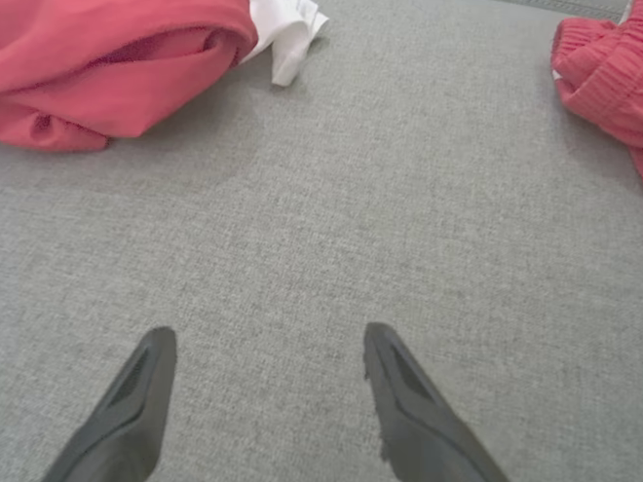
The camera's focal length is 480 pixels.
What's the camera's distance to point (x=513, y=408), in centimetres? Around 14.7 cm.
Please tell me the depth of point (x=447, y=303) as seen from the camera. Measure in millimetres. The depth is 169 mm.
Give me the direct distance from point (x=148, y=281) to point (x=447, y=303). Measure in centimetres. It comes to 10.5 cm.
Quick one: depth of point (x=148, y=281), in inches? 6.4 in, roughly.
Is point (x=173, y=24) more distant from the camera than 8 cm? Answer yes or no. Yes
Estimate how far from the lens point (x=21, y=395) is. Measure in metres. It's about 0.133 m away.
